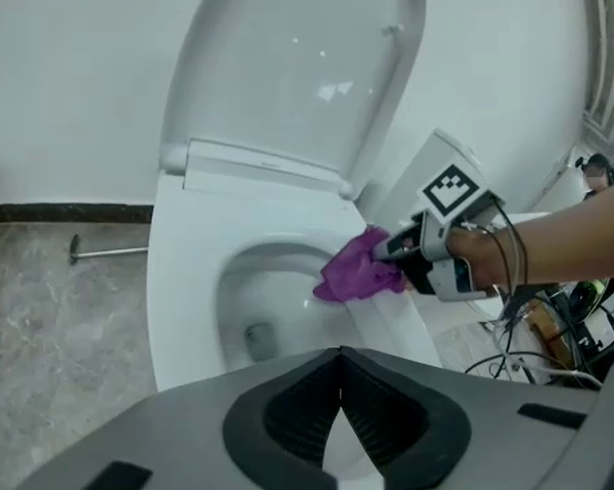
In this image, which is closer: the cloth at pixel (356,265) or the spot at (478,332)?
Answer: the cloth at pixel (356,265)
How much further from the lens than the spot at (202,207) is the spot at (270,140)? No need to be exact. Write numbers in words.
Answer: eight centimetres
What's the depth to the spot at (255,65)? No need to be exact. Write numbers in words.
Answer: twenty-seven centimetres
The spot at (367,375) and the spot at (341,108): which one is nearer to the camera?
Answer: the spot at (367,375)
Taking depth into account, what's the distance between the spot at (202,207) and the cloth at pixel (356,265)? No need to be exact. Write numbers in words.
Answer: twenty-five centimetres
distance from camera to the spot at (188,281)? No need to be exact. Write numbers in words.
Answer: twenty-one centimetres
